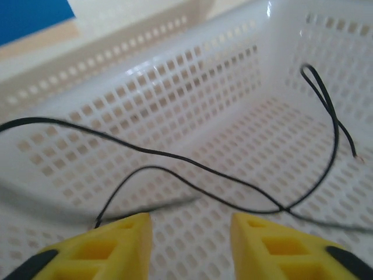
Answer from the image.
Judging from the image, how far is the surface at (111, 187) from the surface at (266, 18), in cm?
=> 23.6cm
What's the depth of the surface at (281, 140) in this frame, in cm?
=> 23.7cm
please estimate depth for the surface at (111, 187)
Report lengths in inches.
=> 8.8in
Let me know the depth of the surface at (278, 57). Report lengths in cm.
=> 26.1cm
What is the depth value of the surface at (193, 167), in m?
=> 0.231m
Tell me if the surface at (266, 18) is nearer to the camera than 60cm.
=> yep
